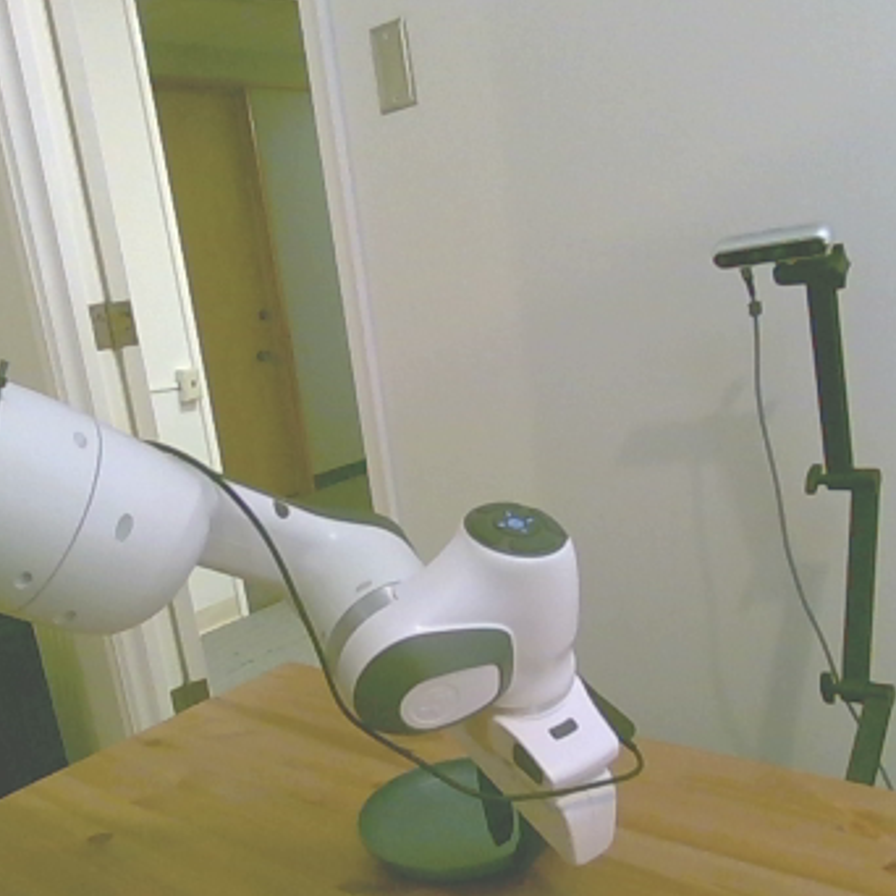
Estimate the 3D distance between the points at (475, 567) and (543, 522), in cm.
5.9
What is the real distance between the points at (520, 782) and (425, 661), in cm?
19.0
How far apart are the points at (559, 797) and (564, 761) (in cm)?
2.8
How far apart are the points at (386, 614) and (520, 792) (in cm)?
21.6
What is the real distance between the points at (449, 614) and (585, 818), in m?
0.191
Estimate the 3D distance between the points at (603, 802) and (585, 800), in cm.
1.7
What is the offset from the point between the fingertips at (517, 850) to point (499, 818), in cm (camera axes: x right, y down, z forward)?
-1.6, -2.8, -0.6
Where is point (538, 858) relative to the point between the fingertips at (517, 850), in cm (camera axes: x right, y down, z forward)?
1.5, -0.3, -3.2
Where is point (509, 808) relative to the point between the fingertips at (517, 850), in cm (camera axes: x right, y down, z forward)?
-0.7, -3.7, -0.5
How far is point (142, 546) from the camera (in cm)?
50.0
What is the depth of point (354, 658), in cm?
64.9
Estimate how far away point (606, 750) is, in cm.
71.7
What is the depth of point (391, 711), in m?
0.645
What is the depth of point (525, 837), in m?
0.824
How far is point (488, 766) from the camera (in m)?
0.817
